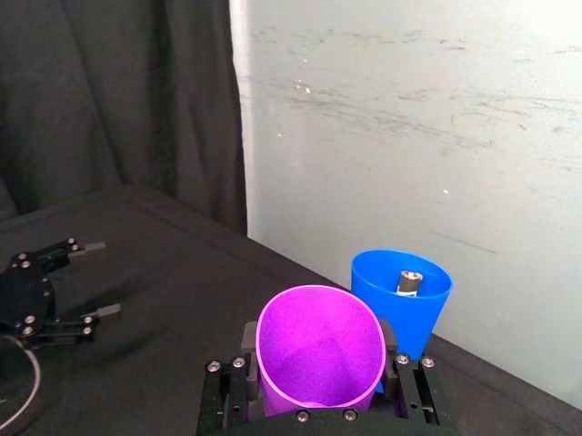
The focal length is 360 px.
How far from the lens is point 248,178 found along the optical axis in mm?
1001

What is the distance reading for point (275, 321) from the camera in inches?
6.36

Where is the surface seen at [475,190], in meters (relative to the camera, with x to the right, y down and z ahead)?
(0.315, -0.048, 0.607)

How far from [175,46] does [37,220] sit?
43.6cm

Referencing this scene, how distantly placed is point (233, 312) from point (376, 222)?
42.7 centimetres

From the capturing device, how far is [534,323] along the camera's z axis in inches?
24.80

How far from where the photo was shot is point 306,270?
0.521 meters

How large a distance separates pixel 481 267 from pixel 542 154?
22.7 cm

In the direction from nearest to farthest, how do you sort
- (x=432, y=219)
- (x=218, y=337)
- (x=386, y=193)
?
(x=218, y=337) < (x=432, y=219) < (x=386, y=193)

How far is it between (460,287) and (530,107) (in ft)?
1.150

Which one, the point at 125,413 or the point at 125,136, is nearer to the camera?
the point at 125,413

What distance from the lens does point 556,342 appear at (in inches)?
24.34

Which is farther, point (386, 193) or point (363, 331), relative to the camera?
point (386, 193)

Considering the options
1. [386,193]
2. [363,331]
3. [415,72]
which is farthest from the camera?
[386,193]

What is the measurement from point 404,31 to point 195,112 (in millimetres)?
476

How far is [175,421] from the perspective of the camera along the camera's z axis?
32.7 cm

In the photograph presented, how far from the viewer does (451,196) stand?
639 mm

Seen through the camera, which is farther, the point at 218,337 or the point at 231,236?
the point at 231,236

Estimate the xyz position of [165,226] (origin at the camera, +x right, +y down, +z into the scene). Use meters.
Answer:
(-0.220, 0.014, 0.633)

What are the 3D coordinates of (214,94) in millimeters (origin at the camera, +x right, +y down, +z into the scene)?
(-174, -285, 815)

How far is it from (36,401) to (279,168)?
0.675m

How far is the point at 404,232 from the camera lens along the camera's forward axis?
73.5 centimetres

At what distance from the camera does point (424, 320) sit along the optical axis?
20.8 centimetres
